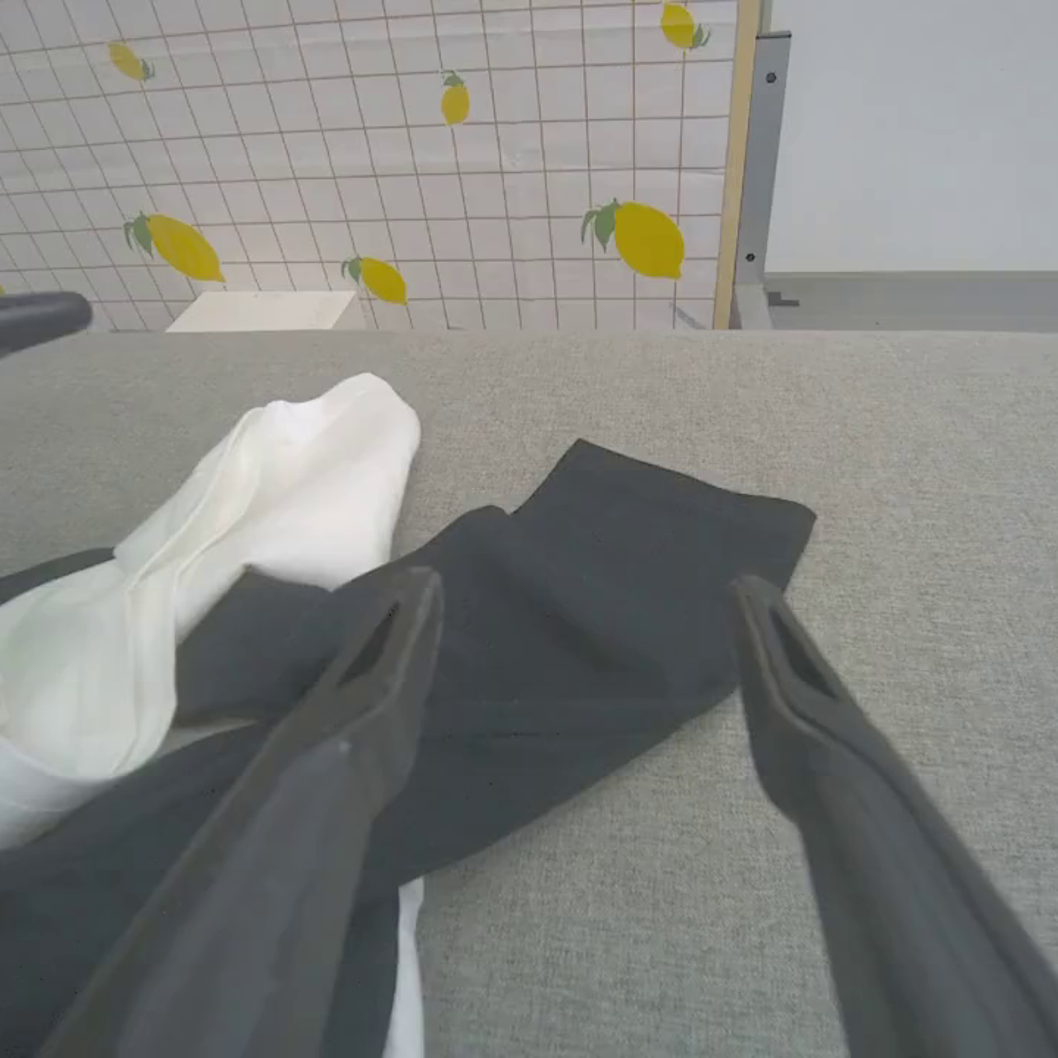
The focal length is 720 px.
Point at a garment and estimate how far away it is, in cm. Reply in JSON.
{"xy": [587, 663], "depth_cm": 22.4}
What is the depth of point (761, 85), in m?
0.79
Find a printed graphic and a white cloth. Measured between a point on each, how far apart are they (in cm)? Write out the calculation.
Printed graphic: pixel (651, 247), depth ≈ 78.8 cm
White cloth: pixel (18, 710), depth ≈ 18.8 cm
Difference across the image ≈ 43.5 cm
Depth difference = 78.8 - 18.8 = 60.0 cm
Distance = √(difference across the image² + depth difference²) = √(43.5² + 60.0²) = 74.1 cm
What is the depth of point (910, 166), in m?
0.85
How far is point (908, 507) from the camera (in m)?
0.27
